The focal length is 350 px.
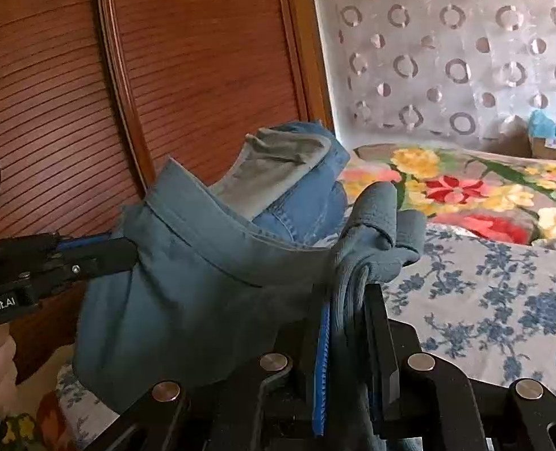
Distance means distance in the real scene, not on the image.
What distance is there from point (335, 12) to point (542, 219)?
5.697 feet

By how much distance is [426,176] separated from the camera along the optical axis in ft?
3.549

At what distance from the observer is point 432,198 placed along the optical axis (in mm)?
983

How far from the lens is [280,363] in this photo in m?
0.077

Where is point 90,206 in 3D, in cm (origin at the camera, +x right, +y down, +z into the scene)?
(-47.1, -4.1, 79.1)

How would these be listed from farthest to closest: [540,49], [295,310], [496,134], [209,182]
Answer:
[496,134], [540,49], [209,182], [295,310]

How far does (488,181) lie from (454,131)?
92.2 centimetres

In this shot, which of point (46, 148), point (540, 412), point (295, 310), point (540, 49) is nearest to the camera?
point (540, 412)

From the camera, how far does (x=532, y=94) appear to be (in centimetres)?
136.5

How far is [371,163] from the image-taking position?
46.86 inches

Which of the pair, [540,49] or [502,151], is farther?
[502,151]

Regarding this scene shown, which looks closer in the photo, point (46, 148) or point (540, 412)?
point (540, 412)

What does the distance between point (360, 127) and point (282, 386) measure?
7.433ft

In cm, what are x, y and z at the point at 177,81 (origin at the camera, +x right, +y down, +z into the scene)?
(-28.9, -38.3, 89.1)

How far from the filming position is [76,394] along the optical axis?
331 millimetres

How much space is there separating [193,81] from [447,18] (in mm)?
1387

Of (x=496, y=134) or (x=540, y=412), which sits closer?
(x=540, y=412)

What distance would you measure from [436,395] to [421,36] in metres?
2.004

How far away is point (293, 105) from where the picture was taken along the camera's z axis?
1.228 m

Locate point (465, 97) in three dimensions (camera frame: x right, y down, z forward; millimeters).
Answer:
(988, -696, 1620)

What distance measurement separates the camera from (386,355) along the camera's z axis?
0.250ft

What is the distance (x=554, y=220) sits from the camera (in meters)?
0.740

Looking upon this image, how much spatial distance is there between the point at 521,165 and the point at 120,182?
4.181ft
